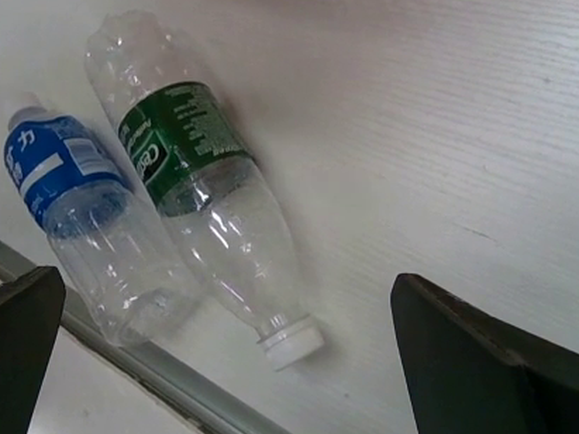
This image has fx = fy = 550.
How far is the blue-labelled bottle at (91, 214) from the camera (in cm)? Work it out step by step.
Actual size ≈ 6.3 cm
Edges: (48, 240), (132, 191)
Size in pixels = √((132 - 48)² + (240 - 191)²) = 97 px
Depth = focal length × actual size / size in pixels = 550 × 6.3 / 97 = 35.7 cm
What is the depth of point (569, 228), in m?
0.260
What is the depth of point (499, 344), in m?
0.092
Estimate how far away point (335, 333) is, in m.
0.322
